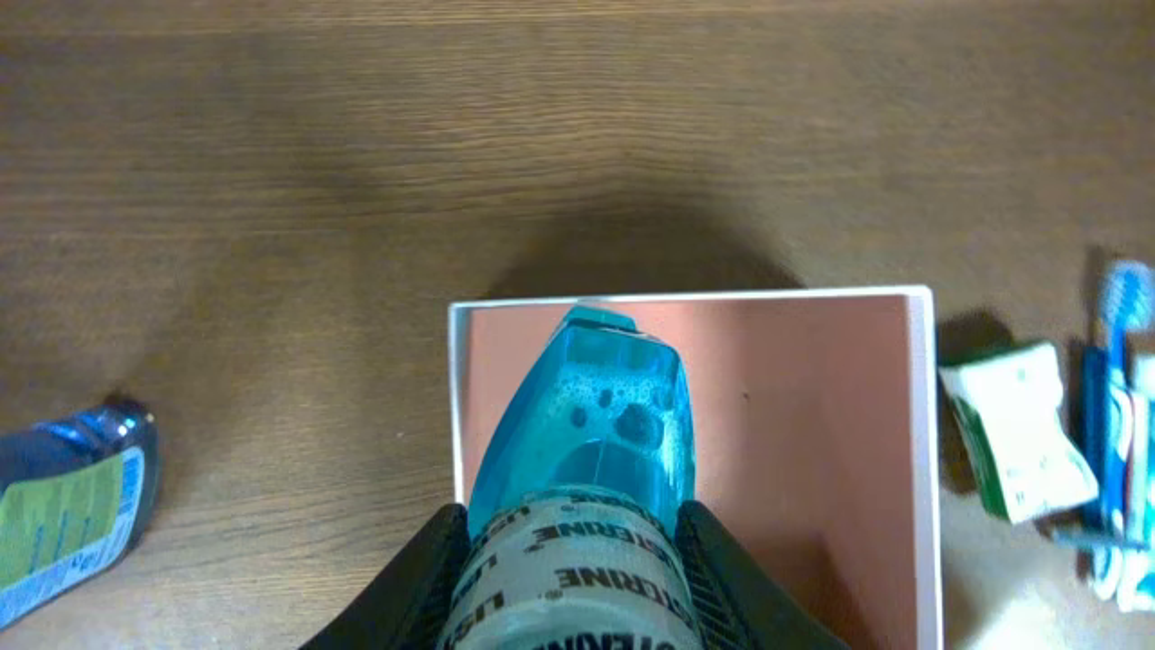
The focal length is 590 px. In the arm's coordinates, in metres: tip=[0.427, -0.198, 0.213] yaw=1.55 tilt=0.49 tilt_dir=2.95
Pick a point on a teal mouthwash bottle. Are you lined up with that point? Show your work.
Teal mouthwash bottle: at (596, 425)
Spot straight below the gripper: (572, 533)
Offset right in the picture ≈ 0.004 m
Offset up in the picture ≈ 0.017 m
Picture right, in the arm's axes = (cos(yaw), sin(yaw)) = (cos(1.55), sin(1.55)) = (0.021, 1.000)
Picture up, in the arm's axes = (-sin(yaw), cos(yaw)) = (-1.000, 0.021)
Move = offset right × picture right + offset up × picture up = 0.004 × (0.021, 1.000) + 0.017 × (-1.000, 0.021) = (-0.017, 0.004) m
Goal = tip + move = (0.427, -0.198) + (-0.017, 0.004) = (0.410, -0.194) m
Length of the move = √((-0.017)² + 0.004²) = 0.017 m
Lined up (within 0.02 m)? 0.017 < 0.02, so yes
